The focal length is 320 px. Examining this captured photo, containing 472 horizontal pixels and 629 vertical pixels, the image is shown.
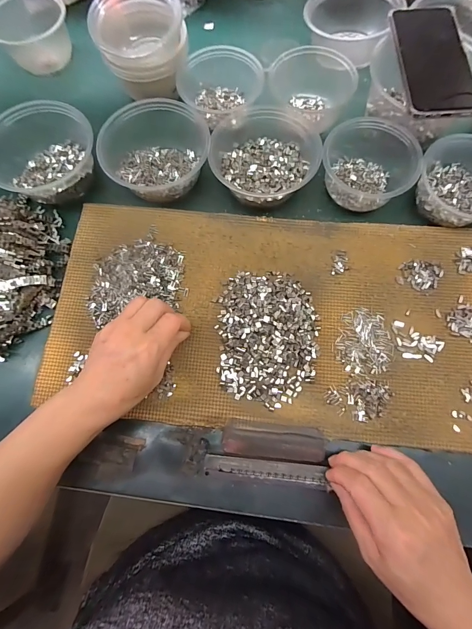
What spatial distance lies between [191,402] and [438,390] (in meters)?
0.27

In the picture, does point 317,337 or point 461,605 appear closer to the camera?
point 461,605

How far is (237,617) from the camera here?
23.3 cm

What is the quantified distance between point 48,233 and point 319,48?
0.43 metres

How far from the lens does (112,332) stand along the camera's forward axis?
30.1cm

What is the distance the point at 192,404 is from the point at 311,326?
16.0 cm

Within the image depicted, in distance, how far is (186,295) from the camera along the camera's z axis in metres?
0.39

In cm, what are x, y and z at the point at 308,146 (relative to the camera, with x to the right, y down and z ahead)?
(9.0, -21.0, 40.1)

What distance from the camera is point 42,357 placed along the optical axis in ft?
1.21

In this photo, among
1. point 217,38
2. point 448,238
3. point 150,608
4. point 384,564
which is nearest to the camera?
point 150,608

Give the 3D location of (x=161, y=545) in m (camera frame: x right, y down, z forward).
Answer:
(-0.087, 0.271, 0.376)

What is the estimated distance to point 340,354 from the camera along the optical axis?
36.3cm

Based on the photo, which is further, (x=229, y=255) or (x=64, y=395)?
(x=229, y=255)

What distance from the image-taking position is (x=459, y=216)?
0.39 metres

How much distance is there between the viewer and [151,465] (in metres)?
0.34

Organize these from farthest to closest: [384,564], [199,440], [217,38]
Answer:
[217,38] > [199,440] > [384,564]

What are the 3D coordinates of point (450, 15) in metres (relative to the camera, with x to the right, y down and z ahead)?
(0.258, -0.360, 0.387)

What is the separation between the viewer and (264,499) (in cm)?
32.7

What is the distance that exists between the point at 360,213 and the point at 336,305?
13.5cm

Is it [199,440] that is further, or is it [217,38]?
[217,38]

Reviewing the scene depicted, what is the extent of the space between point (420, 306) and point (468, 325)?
0.06 meters

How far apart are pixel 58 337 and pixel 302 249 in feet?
1.03

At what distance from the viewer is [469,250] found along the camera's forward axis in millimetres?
392
